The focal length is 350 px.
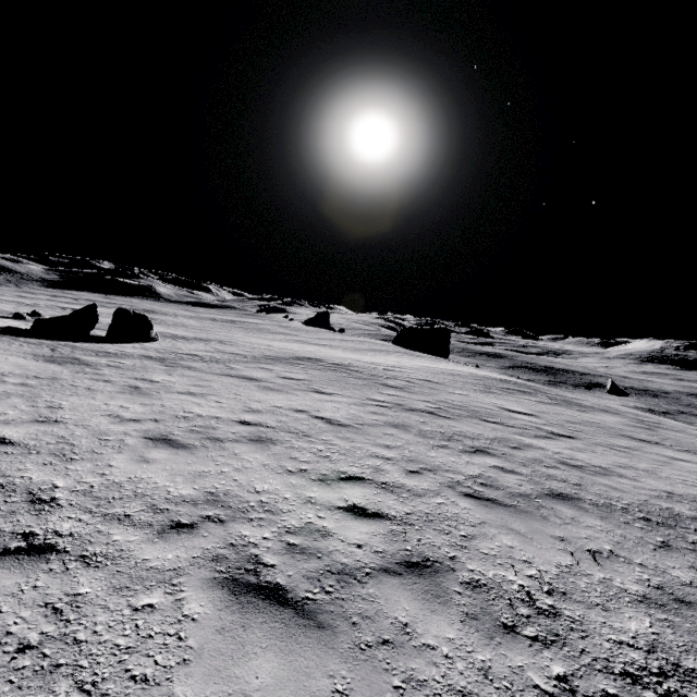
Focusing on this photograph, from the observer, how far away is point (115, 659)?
8.18 ft

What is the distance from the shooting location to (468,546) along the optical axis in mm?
4496

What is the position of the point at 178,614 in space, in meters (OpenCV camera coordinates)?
(-1.43, 2.23, 2.92)

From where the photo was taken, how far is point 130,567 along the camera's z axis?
334 centimetres

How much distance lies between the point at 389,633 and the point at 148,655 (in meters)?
1.90

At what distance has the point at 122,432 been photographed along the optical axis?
21.4 feet

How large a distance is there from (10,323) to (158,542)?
86.9ft

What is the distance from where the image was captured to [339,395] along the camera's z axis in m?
12.5

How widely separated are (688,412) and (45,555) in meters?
105

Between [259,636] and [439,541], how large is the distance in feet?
8.25

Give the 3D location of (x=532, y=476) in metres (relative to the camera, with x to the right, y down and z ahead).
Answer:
(3.87, 2.70, 7.36)

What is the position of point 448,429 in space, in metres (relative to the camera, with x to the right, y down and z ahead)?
(2.87, 2.34, 10.03)

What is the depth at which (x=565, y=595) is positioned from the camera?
3.89 meters

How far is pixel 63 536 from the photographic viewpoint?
3635 millimetres

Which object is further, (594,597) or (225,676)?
(594,597)

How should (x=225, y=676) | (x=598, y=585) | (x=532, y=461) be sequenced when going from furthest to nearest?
1. (x=532, y=461)
2. (x=598, y=585)
3. (x=225, y=676)

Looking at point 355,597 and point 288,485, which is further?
point 288,485

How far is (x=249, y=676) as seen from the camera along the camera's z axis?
2514 millimetres

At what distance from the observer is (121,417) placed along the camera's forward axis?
24.0 feet

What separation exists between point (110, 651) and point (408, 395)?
12546mm

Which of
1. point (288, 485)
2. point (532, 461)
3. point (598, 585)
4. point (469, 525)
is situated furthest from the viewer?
point (532, 461)

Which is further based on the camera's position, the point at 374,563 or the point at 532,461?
the point at 532,461

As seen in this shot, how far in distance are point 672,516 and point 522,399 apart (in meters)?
13.2
